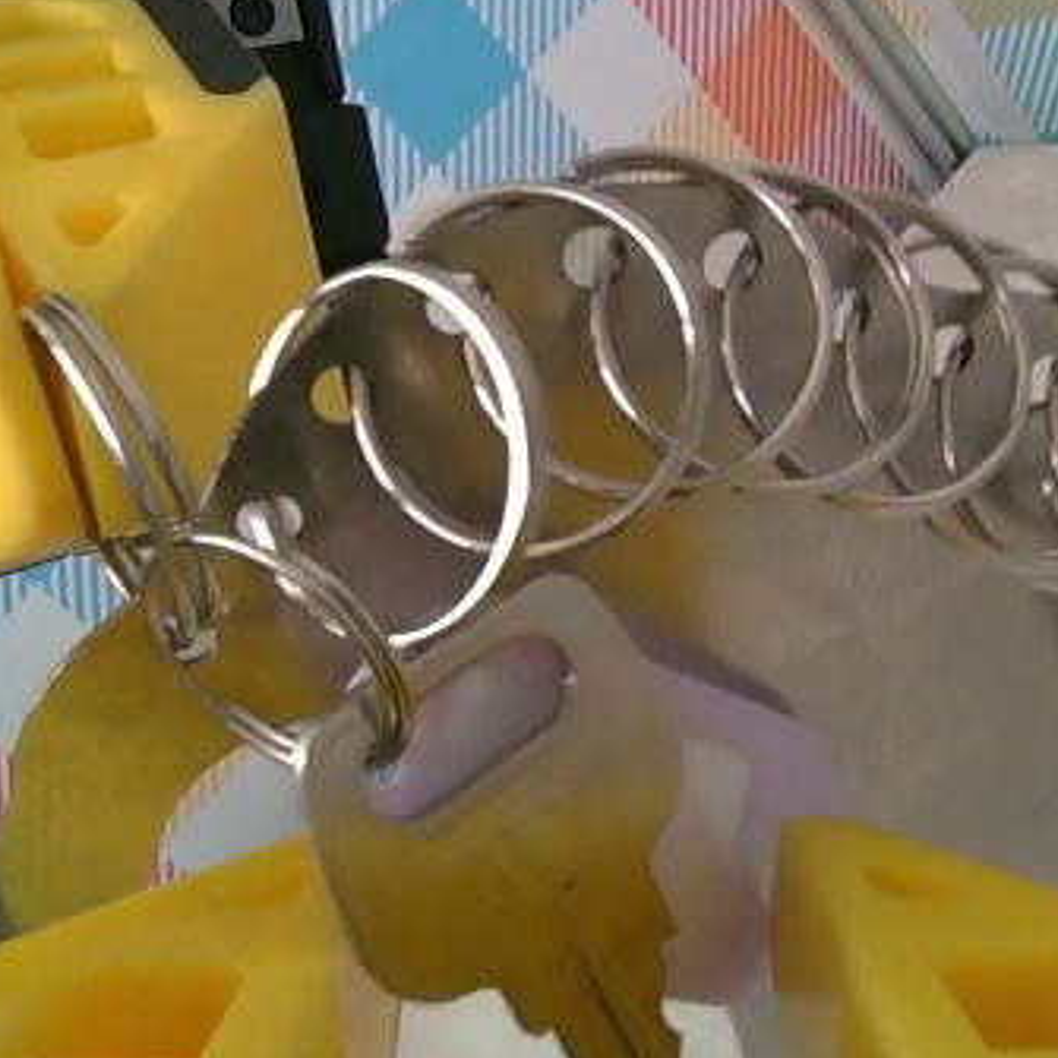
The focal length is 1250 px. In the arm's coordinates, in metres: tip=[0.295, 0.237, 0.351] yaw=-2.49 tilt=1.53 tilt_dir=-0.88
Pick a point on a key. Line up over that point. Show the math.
Key: pixel (519, 866)
Going straight down, the gripper lands at: (582, 882)
Offset right in the picture: about 0.006 m (measured in the arm's xy plane; from this camera angle, the point appears left of the landing spot)
Offset up in the picture: about -0.009 m
Picture right, in the arm's axes = (cos(yaw), sin(yaw)) = (cos(-2.49), sin(-2.49)) = (-0.795, -0.606)
Picture up, in the arm's axes = (-sin(yaw), cos(yaw)) = (0.606, -0.795)
Move = offset right * picture right + offset up * picture up = 0.006 * (-0.795, -0.606) + (-0.009) * (0.606, -0.795) = (-0.010, 0.004) m
Goal = tip + move = (0.295, 0.237) + (-0.010, 0.004) = (0.285, 0.241) m
Length of the move = sqrt((-0.010)^2 + 0.004^2) = 0.011 m
Already lined up (within 0.02 m)? 0.011 < 0.02, so yes
